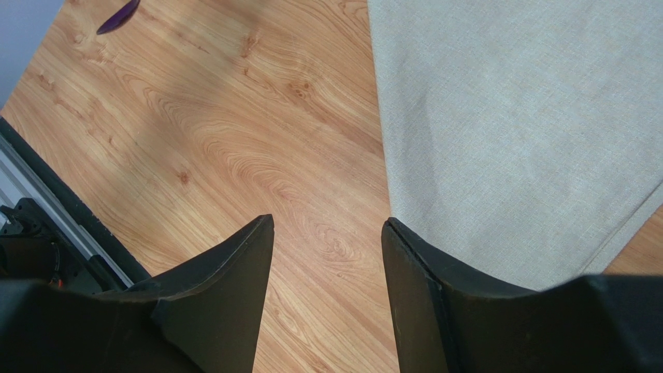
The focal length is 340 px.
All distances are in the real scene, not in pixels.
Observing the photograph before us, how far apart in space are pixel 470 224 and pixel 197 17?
0.391 meters

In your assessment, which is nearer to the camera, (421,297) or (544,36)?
(421,297)

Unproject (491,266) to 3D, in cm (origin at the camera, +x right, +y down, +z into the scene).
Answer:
(13.9, 6.9, 28.2)

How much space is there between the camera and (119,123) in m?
0.429

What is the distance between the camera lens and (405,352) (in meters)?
0.102

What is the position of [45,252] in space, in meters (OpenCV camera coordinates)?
(-0.344, 0.081, 0.403)

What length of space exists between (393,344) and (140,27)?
1.595 feet

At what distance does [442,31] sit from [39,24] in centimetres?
61.0

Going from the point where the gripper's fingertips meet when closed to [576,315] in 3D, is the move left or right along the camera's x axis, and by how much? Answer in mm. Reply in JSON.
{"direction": "right", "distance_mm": 28}

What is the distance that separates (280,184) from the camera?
1.148 feet

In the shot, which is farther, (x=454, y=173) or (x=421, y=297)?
(x=454, y=173)

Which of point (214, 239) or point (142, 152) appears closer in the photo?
point (214, 239)

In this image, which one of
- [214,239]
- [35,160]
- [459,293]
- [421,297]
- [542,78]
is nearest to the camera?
[459,293]

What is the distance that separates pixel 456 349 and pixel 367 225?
25.4 cm

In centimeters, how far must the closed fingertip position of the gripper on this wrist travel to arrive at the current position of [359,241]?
17.6

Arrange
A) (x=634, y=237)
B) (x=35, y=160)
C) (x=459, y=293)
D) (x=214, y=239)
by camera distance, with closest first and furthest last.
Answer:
(x=459, y=293)
(x=634, y=237)
(x=214, y=239)
(x=35, y=160)

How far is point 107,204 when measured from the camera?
1.380 ft

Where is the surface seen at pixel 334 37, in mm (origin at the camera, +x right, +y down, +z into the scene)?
(8, -155, 349)

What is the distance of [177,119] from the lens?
40.1cm

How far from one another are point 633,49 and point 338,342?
0.352 meters

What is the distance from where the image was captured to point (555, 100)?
0.919 feet

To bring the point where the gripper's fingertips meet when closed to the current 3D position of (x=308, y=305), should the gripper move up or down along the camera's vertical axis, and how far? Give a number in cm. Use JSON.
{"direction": "down", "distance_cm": 10.1}

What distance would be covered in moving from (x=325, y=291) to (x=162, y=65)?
0.340 m

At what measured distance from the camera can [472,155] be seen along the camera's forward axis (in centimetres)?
29.6

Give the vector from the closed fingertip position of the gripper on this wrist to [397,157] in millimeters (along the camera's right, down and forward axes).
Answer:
(67, -43, 166)

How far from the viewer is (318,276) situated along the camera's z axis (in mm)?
327

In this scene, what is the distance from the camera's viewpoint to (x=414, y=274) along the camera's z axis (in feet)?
0.297
